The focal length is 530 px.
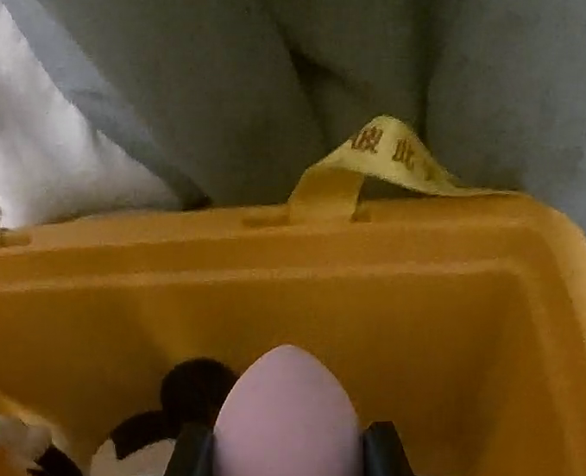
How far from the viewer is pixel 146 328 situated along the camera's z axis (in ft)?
0.623

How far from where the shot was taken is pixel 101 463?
0.189m

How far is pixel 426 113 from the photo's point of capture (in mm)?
210

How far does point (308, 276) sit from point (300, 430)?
0.233 feet

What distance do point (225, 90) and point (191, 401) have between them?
0.393 ft

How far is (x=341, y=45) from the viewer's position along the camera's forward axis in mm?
193

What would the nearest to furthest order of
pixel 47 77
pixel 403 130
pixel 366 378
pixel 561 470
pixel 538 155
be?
pixel 561 470
pixel 403 130
pixel 538 155
pixel 366 378
pixel 47 77

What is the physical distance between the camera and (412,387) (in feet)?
0.658

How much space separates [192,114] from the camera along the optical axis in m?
0.203

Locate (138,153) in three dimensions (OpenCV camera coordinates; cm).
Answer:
(-9.0, -5.1, 30.1)

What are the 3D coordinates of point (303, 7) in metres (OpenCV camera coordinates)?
(0.004, -0.084, 0.181)

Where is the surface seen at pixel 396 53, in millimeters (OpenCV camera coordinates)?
(39, -72, 194)

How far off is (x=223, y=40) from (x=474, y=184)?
10.7 centimetres

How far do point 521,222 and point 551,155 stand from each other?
0.035 m

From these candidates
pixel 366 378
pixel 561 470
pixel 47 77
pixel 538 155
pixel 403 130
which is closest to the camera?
pixel 561 470

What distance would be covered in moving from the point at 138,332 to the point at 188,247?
0.148 ft

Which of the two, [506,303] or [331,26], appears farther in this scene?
[331,26]

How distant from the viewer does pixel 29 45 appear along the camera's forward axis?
0.835ft

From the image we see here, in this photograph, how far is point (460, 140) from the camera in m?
0.190

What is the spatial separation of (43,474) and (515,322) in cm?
19.2

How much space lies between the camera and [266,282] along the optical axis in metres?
0.172

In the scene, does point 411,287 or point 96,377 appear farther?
point 96,377
